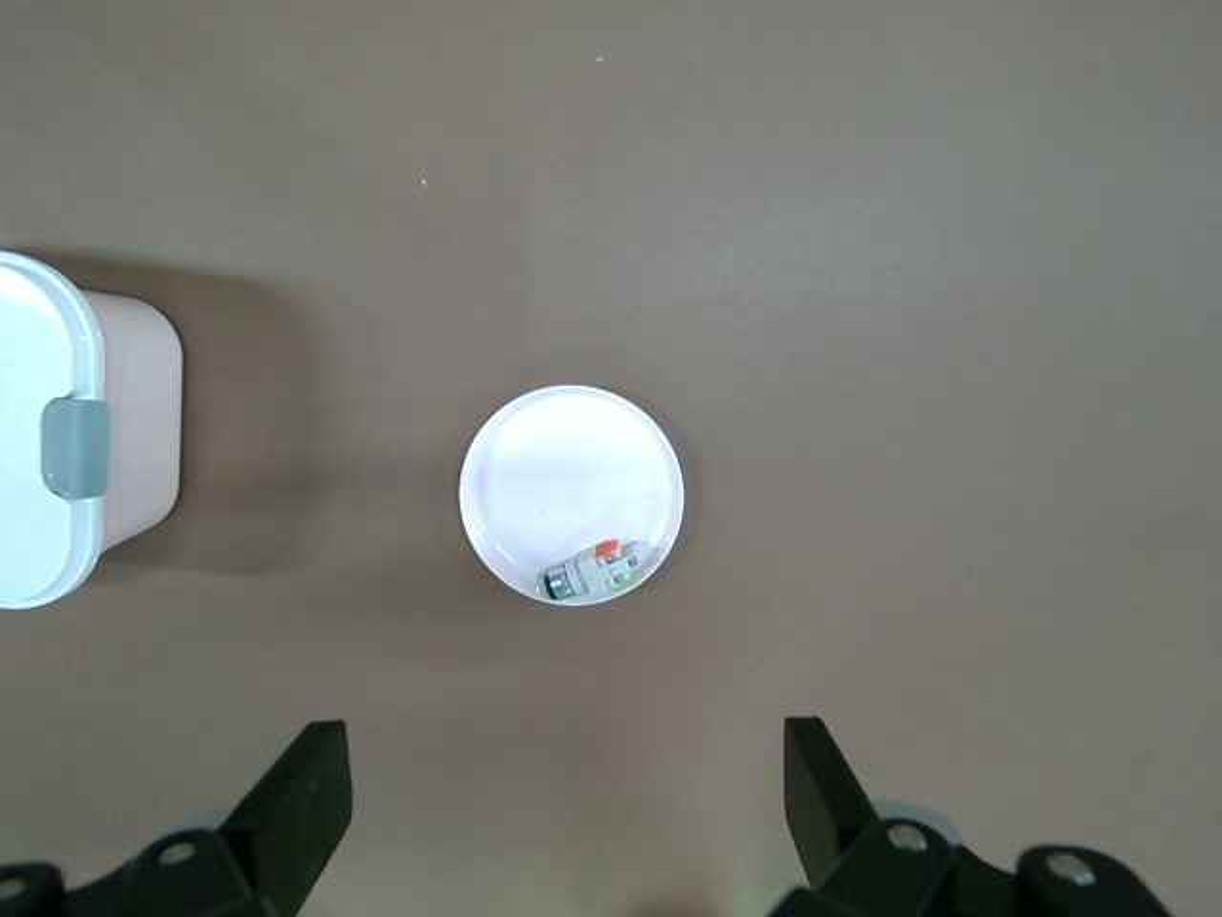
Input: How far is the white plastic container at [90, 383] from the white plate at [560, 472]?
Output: They're about 333 mm apart.
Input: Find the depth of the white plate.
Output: Looks like 617 mm.
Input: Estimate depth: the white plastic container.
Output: The white plastic container sits about 475 mm away.
